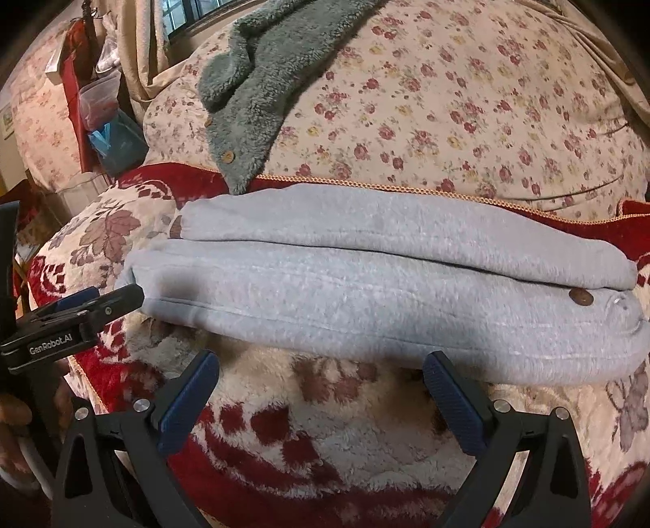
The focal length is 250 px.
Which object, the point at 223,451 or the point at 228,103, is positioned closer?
the point at 223,451

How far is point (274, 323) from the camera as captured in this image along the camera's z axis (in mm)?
187

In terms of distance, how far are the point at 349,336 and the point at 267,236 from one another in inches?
7.18

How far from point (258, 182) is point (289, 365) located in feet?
1.289

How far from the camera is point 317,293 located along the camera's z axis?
195mm

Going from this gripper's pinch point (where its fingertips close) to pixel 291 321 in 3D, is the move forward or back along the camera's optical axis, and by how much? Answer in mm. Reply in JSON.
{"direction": "forward", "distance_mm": 57}

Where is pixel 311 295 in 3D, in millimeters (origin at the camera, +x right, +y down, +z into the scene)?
(-8, 13, 195)

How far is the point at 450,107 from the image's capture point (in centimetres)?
31.5

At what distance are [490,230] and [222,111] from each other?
574 mm

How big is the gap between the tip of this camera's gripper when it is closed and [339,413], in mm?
69

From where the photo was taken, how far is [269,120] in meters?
0.415

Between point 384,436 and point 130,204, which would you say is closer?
point 384,436

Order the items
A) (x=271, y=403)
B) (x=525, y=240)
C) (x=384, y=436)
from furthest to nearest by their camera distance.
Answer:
(x=525, y=240)
(x=271, y=403)
(x=384, y=436)

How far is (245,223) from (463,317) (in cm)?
28.3

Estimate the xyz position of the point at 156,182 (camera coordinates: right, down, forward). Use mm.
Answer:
(-398, -235, 473)

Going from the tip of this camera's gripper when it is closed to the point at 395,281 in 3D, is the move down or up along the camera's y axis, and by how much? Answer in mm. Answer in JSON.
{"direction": "up", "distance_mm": 35}

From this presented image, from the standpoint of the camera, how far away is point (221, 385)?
187 millimetres

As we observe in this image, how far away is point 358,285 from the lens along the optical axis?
0.195m

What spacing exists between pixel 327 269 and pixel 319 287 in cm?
2.7

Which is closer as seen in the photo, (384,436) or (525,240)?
(384,436)

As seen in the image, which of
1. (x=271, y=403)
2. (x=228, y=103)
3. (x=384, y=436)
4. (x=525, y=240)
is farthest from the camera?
(x=228, y=103)

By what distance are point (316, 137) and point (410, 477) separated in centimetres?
50.2

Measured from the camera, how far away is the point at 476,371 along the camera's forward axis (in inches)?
5.74

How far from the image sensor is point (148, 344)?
23.0 centimetres

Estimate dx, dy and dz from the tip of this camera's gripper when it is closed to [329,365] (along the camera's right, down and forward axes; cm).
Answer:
(0.5, 3.1, 5.9)

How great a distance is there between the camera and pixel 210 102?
425 mm

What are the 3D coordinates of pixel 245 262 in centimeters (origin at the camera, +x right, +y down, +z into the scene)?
(-7.2, -1.6, 23.3)
